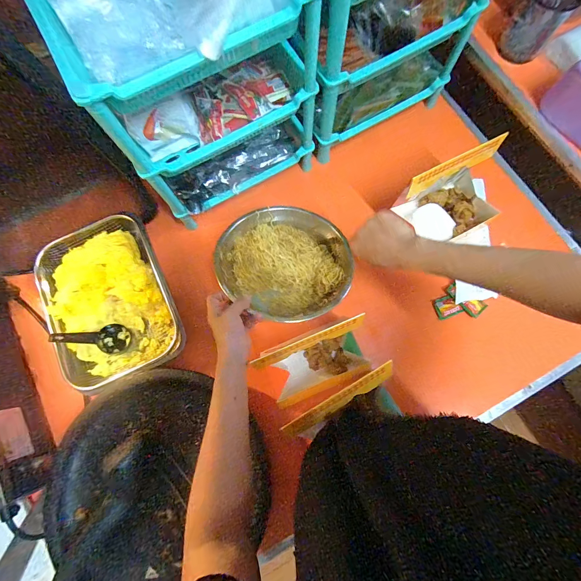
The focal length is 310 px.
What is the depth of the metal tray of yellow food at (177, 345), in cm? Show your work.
Edges: (78, 230), (135, 371)
Physical size ≈ 28.9 cm
Apparent size = √((135 - 78)² + (371 - 230)²) = 152 px
Depth = focal length · physical size / apparent size = 310 · 28.9 / 152 = 58.9 cm
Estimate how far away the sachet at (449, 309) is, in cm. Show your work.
Edges: (437, 317), (461, 307)
Physical size ≈ 5.0 cm
Apparent size = √((461 - 437)² + (317 - 307)²) = 26 px
Depth = focal length · physical size / apparent size = 310 · 5.0 / 26 = 59.6 cm
